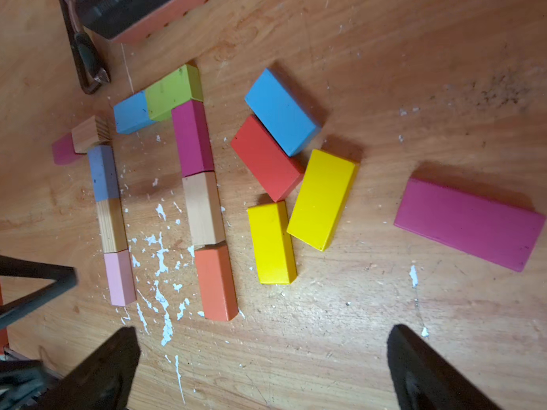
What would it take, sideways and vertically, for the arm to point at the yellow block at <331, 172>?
1.7 in right, 0.7 in up

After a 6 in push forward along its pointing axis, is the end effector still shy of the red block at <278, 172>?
no

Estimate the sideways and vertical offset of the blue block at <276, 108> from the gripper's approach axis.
0.3 in right, 2.0 in up

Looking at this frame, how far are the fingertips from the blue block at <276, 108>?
~5.8 in

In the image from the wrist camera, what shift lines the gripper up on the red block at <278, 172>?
0.3 in right, 0.4 in up

